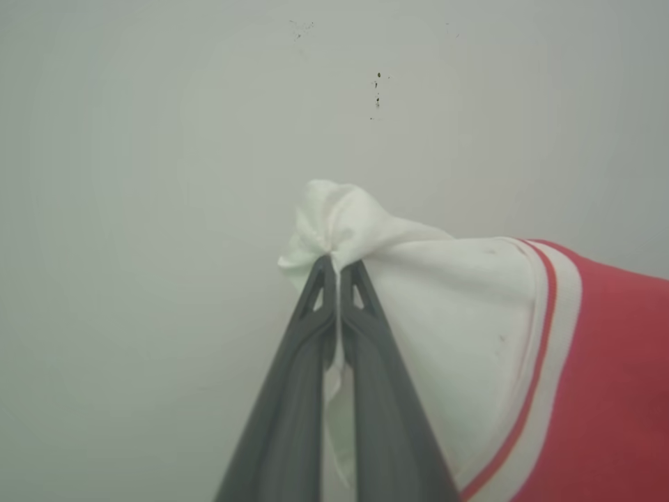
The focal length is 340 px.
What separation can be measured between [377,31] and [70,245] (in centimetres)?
41.5

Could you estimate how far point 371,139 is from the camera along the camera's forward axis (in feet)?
1.232

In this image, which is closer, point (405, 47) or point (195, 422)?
point (405, 47)

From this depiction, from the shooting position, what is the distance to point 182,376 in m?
0.424

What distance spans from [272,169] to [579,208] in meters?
0.384

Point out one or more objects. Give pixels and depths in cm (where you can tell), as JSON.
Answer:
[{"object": "red-and-white striped band", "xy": [544, 328]}, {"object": "pale wall", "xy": [118, 175], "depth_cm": 36.6}]

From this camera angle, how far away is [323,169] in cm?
38.0

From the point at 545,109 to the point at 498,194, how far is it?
0.112m

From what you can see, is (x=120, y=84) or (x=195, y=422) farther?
(x=195, y=422)

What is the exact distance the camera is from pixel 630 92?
37.9cm

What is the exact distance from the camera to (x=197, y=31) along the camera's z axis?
0.350 m

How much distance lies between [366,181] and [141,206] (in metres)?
0.247

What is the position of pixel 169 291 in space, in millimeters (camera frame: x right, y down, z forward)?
(-187, 46, 398)

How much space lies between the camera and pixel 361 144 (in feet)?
1.235

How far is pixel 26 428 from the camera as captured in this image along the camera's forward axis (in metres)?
0.426

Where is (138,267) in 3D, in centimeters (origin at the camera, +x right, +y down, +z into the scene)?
(-21.8, 1.8, 38.9)

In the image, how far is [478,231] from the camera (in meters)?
0.412

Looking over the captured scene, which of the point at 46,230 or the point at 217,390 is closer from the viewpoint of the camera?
the point at 46,230
